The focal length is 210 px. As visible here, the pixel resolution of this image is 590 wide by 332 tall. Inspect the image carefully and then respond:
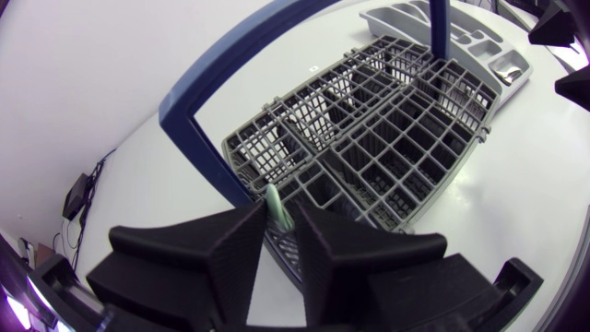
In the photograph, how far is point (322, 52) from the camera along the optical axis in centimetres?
42.8

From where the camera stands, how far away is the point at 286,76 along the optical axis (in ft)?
1.373

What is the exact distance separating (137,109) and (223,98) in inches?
14.06

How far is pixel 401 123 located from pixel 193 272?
0.156 metres

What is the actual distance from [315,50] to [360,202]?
1.390 feet

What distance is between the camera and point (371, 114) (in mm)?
142

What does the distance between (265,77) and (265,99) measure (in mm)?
76

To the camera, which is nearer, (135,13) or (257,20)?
(257,20)

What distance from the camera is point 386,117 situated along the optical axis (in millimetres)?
137

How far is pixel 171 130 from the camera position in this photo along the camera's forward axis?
7.0cm

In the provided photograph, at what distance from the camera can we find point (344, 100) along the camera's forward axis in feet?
0.538

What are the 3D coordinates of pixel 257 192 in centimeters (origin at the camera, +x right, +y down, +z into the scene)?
(-1.9, 2.8, 13.8)

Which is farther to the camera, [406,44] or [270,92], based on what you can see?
[270,92]

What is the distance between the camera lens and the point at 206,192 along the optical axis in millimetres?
315

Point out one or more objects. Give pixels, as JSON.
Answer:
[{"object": "pale green handle", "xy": [275, 195]}]

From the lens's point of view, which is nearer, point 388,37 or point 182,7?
point 388,37

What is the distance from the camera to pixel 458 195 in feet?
0.589

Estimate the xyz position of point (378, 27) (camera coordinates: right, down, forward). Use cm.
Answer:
(19.4, -25.9, 35.4)
